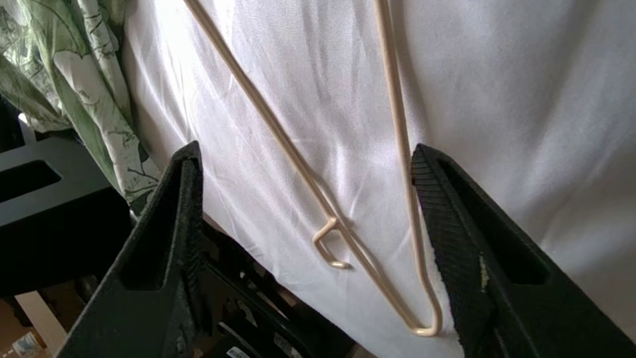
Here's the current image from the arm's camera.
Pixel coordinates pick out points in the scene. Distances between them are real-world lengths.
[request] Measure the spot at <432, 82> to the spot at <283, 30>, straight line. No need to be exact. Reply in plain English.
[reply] Somewhere around 60 mm.
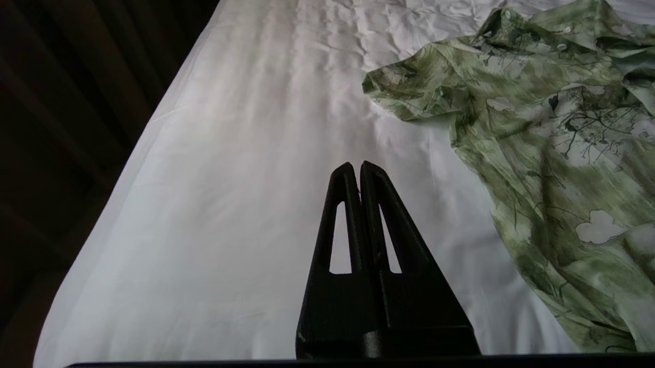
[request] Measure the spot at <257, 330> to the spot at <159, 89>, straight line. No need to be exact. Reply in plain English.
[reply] Somewhere around 1564 mm.
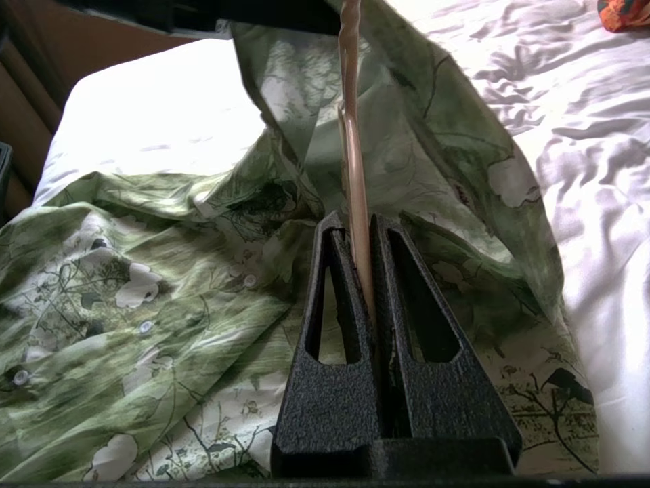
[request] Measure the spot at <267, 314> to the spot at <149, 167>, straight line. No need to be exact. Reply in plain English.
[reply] Somewhere around 322 mm.
